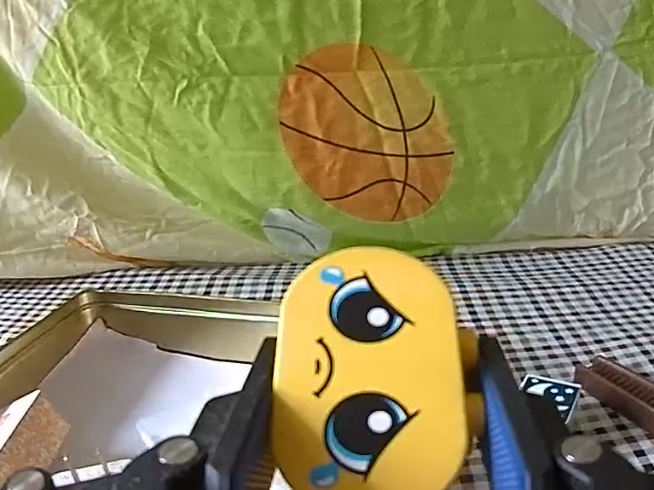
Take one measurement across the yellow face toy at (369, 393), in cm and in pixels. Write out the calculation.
Real size ≈ 3.7 cm
Edge pixels: (273, 393), (465, 393)
Apparent size = 465 − 273 = 192 px
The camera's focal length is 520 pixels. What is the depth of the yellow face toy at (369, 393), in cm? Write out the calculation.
Distance = focal length × real size / apparent size = 520 × 3.7 / 192 = 10.0 cm
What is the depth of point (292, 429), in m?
0.092
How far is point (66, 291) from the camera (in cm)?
43.2
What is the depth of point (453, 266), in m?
0.491
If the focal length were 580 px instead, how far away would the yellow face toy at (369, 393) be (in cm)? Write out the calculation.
Distance = focal length × real size / apparent size = 580 × 3.7 / 192 = 11.2 cm
